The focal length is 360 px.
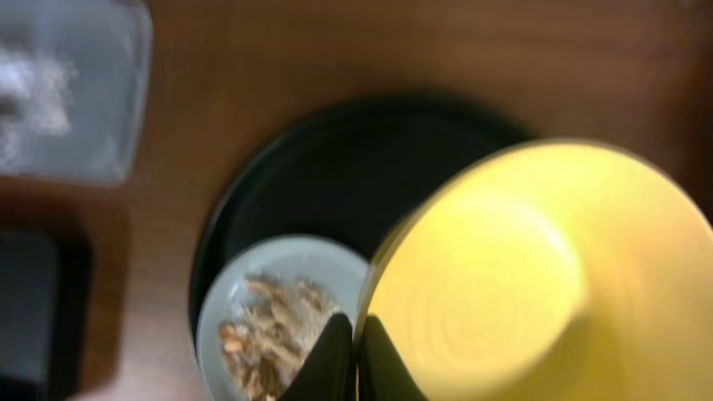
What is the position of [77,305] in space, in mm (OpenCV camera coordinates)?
(-277, 107, 359)

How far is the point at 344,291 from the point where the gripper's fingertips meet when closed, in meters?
0.224

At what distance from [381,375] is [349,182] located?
10.52 inches

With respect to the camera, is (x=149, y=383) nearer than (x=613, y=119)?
No

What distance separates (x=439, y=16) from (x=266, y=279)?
11.18 inches

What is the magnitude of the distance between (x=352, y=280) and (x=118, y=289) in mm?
245

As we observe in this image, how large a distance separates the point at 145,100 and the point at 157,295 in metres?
0.200

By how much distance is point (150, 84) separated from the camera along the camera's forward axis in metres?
0.374

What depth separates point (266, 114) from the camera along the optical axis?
13.68 inches

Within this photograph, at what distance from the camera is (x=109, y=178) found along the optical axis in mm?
373

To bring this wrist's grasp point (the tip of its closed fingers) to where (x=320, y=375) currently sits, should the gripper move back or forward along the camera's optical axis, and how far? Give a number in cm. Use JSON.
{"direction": "back", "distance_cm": 3.3}

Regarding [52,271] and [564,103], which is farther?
[52,271]

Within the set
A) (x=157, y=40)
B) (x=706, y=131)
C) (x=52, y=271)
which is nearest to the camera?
(x=706, y=131)

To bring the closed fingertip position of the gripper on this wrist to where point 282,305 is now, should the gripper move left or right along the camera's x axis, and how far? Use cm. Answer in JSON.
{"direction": "left", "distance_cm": 6.2}

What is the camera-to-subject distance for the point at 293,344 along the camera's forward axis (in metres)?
0.311

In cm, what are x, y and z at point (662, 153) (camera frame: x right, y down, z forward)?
(24.6, -3.7, 28.5)

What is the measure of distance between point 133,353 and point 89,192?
0.173 meters

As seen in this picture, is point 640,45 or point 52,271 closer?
point 640,45

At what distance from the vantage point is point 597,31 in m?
0.300

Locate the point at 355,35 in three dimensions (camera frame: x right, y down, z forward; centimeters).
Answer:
(0.3, -15.3, 33.7)

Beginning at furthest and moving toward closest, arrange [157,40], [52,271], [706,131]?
[157,40] > [52,271] > [706,131]

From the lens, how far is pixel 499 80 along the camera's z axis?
311 mm

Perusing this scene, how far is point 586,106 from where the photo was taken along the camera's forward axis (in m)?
0.298

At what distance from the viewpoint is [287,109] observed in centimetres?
34.4

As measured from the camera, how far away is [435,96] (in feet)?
1.001

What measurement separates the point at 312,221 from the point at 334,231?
0.023m

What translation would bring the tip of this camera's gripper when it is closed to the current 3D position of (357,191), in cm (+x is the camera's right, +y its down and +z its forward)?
(0.4, -4.2, 22.8)
